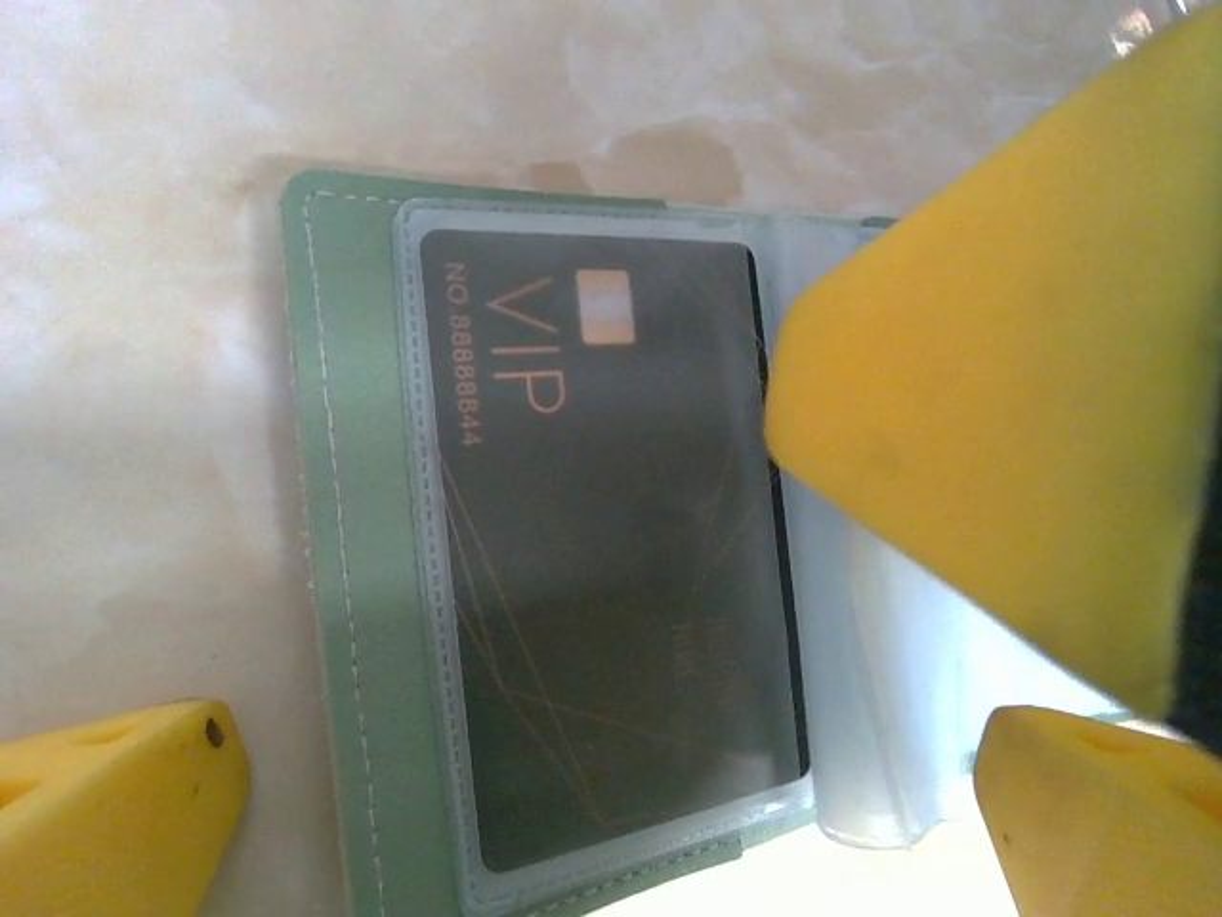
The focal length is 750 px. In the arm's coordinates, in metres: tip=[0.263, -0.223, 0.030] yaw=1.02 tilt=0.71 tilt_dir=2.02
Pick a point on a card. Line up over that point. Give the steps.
Card: pixel (611, 574)
Spot straight below the gripper: (574, 723)
Offset right in the image ≈ 0.005 m
Offset up in the image ≈ 0.020 m
Image right, in the arm's axes = (cos(yaw), sin(yaw)) = (cos(1.02), sin(1.02)) = (0.523, 0.852)
Image up, in the arm's axes = (-sin(yaw), cos(yaw)) = (-0.852, 0.523)
Move = offset right × image right + offset up × image up = 0.005 × (0.523, 0.852) + 0.020 × (-0.852, 0.523) = (-0.014, 0.015) m
New position = tip + move = (0.263, -0.223) + (-0.014, 0.015) = (0.249, -0.208) m
Distance to move = √((-0.014)² + 0.015²) = 0.021 m
Lined up before moving (within 0.02 m)? 0.021 ≥ 0.02, so no
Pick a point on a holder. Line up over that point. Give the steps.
Holder: pixel (344, 574)
Spot straight below the gripper: (574, 723)
Offset right in the image ≈ -0.031 m
Offset up in the image ≈ 0.020 m
Image right, in the arm's axes = (cos(yaw), sin(yaw)) = (cos(1.02), sin(1.02)) = (0.523, 0.852)
Image up, in the arm's axes = (-sin(yaw), cos(yaw)) = (-0.852, 0.523)
Move = offset right × image right + offset up × image up = -0.031 × (0.523, 0.852) + 0.020 × (-0.852, 0.523) = (-0.033, -0.016) m
New position = tip + move = (0.263, -0.223) + (-0.033, -0.016) = (0.230, -0.239) m
Distance to move = √((-0.033)² + (-0.016)²) = 0.037 m
Lined up before moving (within 0.02 m)? 0.037 ≥ 0.02, so no
